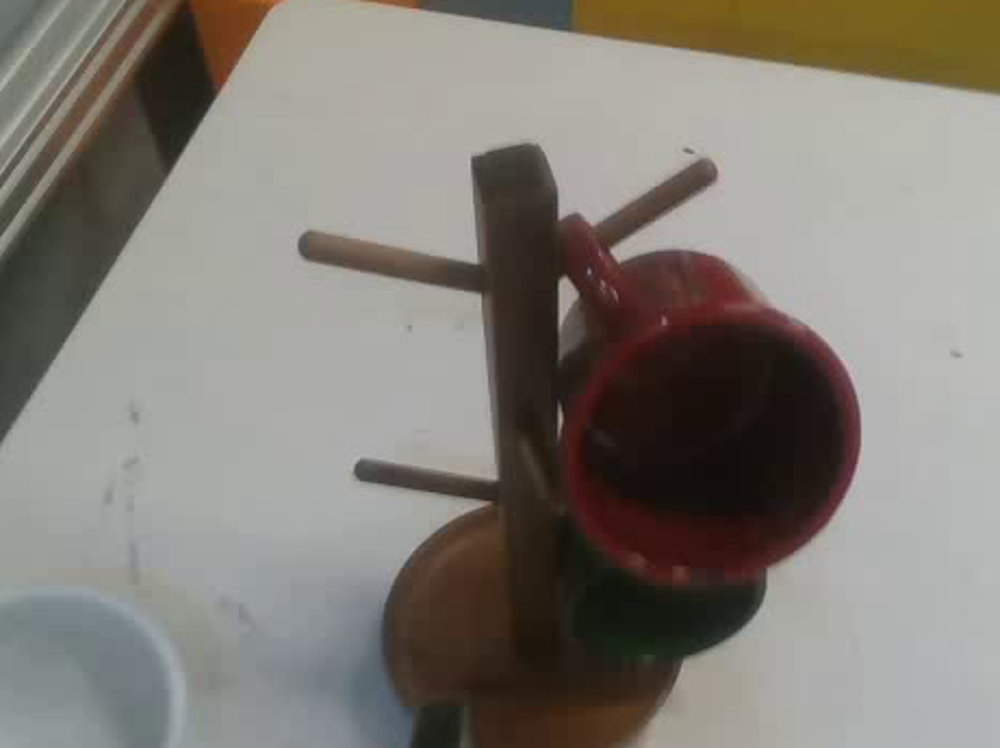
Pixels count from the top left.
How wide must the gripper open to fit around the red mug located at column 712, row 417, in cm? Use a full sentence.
The estimated width of the red mug located at column 712, row 417 is 9.6 centimeters.
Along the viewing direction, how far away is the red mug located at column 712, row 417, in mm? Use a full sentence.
The distance from the camera to the red mug located at column 712, row 417 is 504 millimeters.
